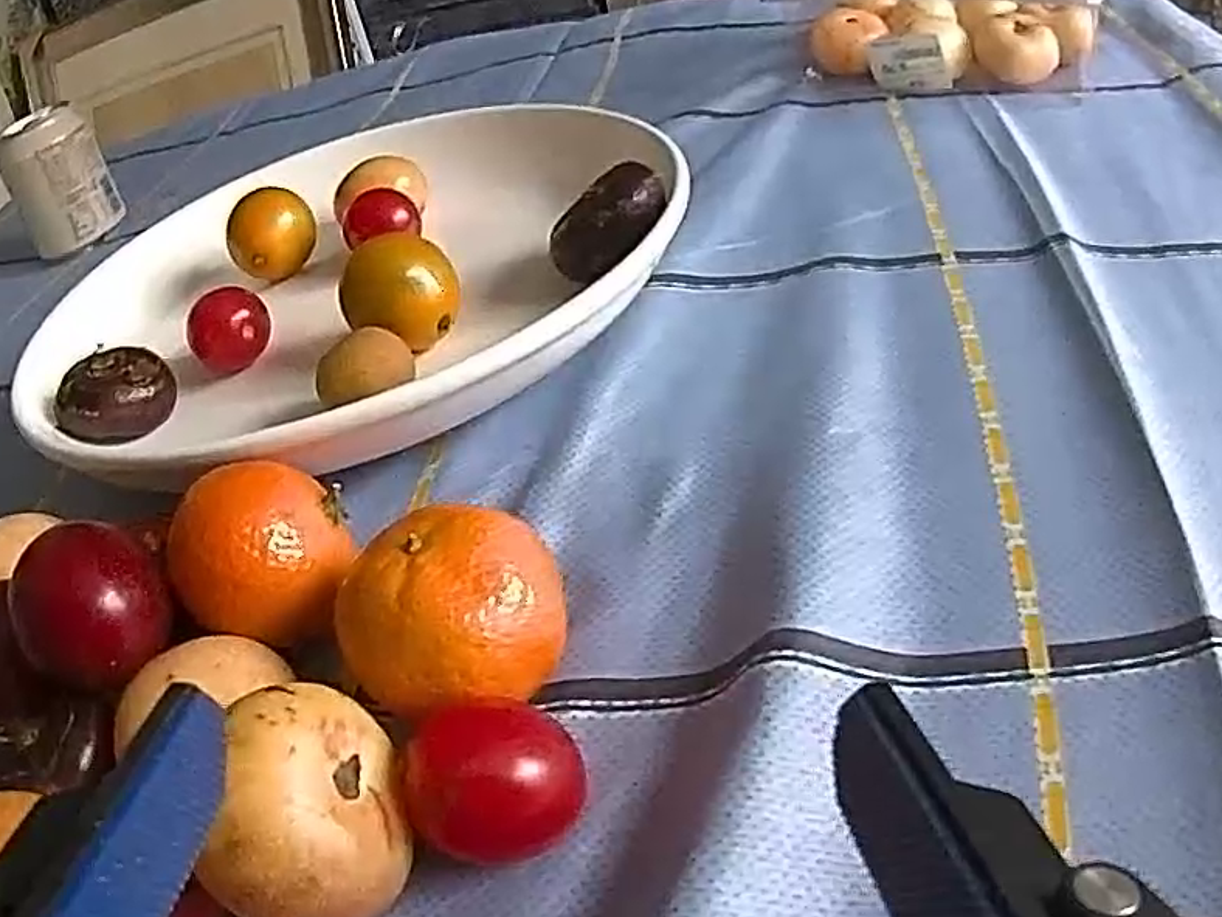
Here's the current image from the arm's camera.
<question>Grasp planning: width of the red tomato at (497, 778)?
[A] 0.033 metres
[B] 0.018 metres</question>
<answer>A</answer>
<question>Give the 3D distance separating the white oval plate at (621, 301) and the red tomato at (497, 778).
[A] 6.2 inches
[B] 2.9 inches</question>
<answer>A</answer>
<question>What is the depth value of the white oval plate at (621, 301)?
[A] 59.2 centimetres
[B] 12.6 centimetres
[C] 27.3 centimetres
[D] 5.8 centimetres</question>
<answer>C</answer>
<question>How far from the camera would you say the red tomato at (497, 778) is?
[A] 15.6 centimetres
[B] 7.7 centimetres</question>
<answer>A</answer>
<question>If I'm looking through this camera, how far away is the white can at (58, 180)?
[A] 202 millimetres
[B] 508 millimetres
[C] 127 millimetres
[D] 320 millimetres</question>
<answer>B</answer>
